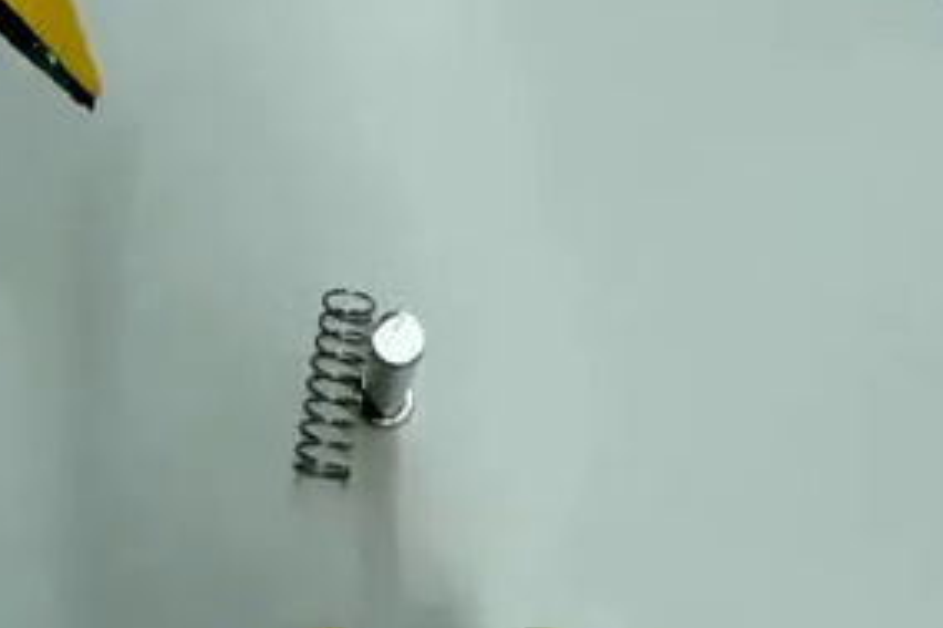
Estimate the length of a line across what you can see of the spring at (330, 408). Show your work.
Actual size ≈ 5.5 cm
Edge pixels: (319, 475), (350, 292)
Apparent size = √((350 - 319)² + (475 - 292)²) = 186 px
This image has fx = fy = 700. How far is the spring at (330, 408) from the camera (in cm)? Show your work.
Depth = focal length · actual size / apparent size = 700 · 5.5 / 186 = 20.7 cm
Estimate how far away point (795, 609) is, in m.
0.19
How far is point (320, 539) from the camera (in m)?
0.18
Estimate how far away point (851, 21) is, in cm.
29.9
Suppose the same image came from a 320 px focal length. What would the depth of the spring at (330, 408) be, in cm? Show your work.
Depth = focal length · actual size / apparent size = 320 · 5.5 / 186 = 9.5 cm
